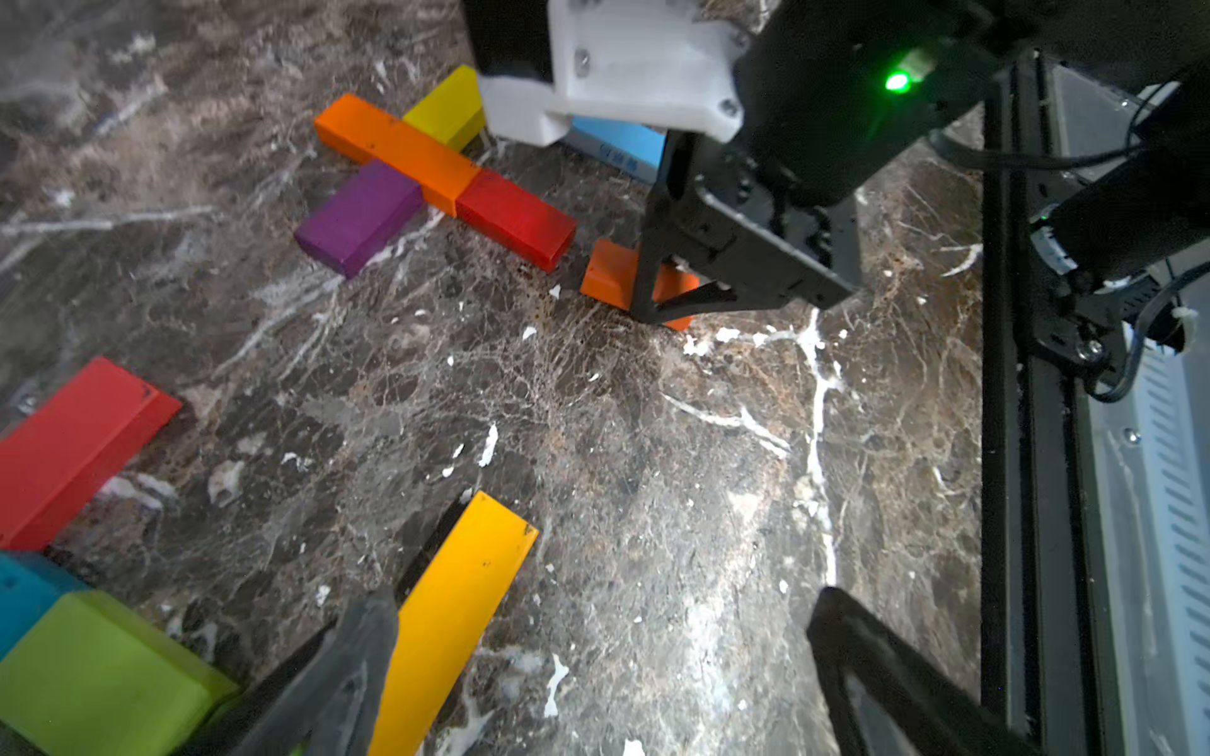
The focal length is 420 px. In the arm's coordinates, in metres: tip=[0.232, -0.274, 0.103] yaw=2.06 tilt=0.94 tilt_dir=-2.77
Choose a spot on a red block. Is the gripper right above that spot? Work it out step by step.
Red block: at (517, 216)
Spot straight below the gripper: (559, 599)
Offset right in the image ≈ -0.030 m
Offset up in the image ≈ 0.173 m
Image right, in the arm's axes = (cos(yaw), sin(yaw)) = (cos(2.06), sin(2.06)) = (-0.470, 0.883)
Image up, in the arm's axes = (-sin(yaw), cos(yaw)) = (-0.883, -0.470)
Move = offset right · image right + offset up · image up = -0.030 · (-0.470, 0.883) + 0.173 · (-0.883, -0.470) = (-0.139, -0.108) m
Target = tip + move = (0.232, -0.274) + (-0.139, -0.108) = (0.093, -0.382) m
Length of the move = √((-0.139)² + (-0.108)²) = 0.176 m
Lined up (within 0.02 m)? 0.176 ≥ 0.02, so no
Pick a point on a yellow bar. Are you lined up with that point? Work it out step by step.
Yellow bar: at (459, 622)
Spot straight below the gripper: (559, 599)
Offset right in the image ≈ -0.036 m
Offset up in the image ≈ -0.007 m
Image right, in the arm's axes = (cos(yaw), sin(yaw)) = (cos(2.06), sin(2.06)) = (-0.470, 0.883)
Image up, in the arm's axes = (-sin(yaw), cos(yaw)) = (-0.883, -0.470)
Move = offset right · image right + offset up · image up = -0.036 · (-0.470, 0.883) + (-0.007) · (-0.883, -0.470) = (0.023, -0.028) m
Target = tip + move = (0.232, -0.274) + (0.023, -0.028) = (0.255, -0.302) m
Length of the move = √(0.023² + (-0.028)²) = 0.036 m
Lined up (within 0.02 m)? 0.036 ≥ 0.02, so no
